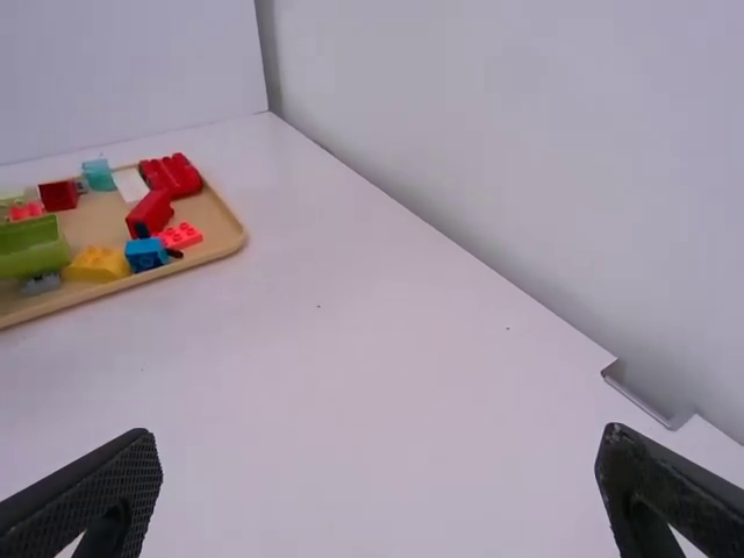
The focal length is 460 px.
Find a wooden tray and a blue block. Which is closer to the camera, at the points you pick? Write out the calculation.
Wooden tray: pixel (94, 223), depth ≈ 53.0 cm
Blue block: pixel (145, 255), depth ≈ 44.1 cm
Compare the depths: 44.1 < 53.0
Answer: blue block
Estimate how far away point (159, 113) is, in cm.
73.1
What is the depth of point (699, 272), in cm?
33.2
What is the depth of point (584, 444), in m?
0.323
